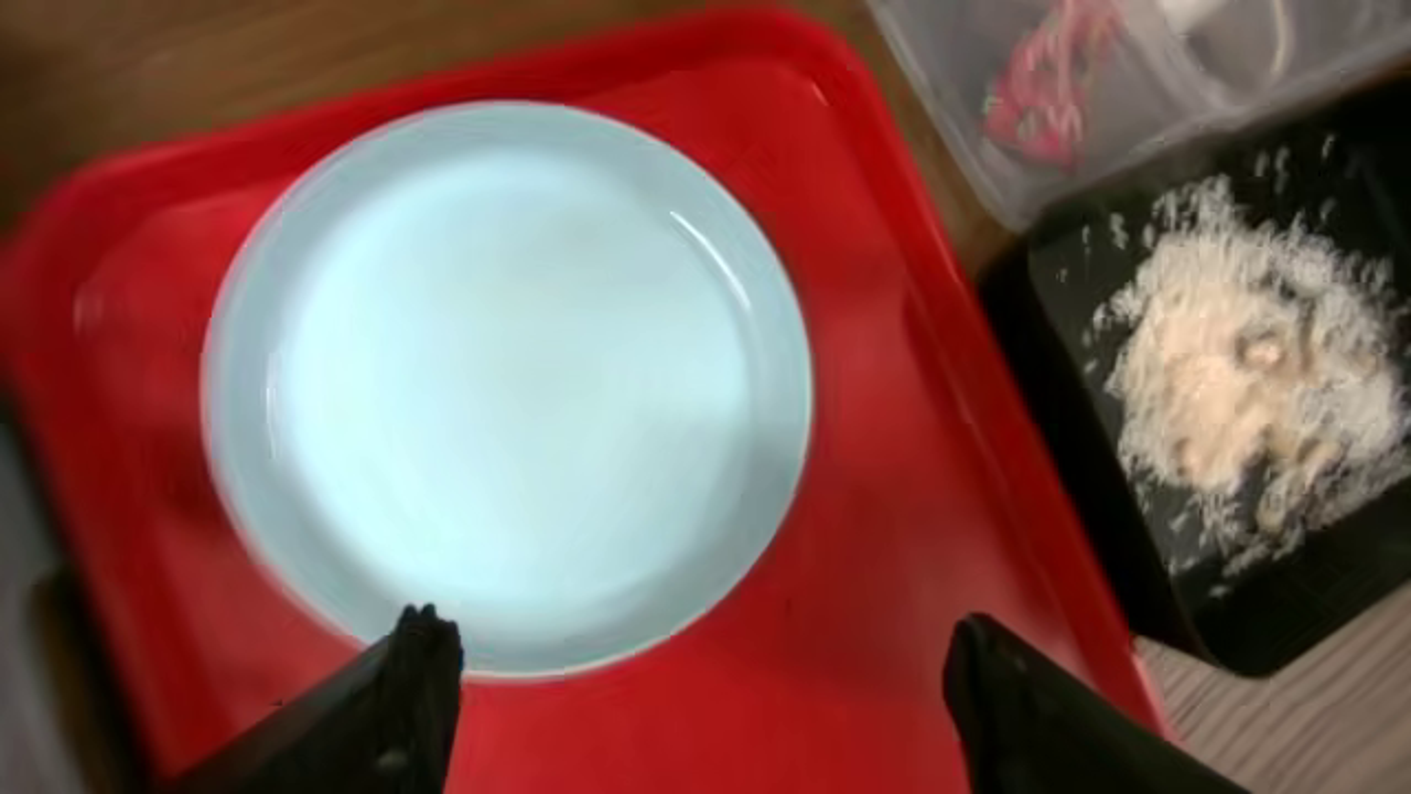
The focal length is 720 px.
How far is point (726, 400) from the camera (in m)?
0.254
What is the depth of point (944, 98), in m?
0.297
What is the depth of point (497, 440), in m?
0.235
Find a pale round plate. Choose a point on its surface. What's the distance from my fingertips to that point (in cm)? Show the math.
Where the fingertips would meet: pixel (699, 652), depth ≈ 9.5 cm
Pale round plate: pixel (508, 387), depth ≈ 23.8 cm
Forward = object depth − fingertip depth = 23.8 − 9.5 = 14.3 cm
Right of the fingertips ≈ -6.5 cm
Down from the fingertips ≈ -3.8 cm
Distance = √(forward² + right² + down²) = √(14.3² + (-6.5)² + (-3.8)²) = 16.2 cm
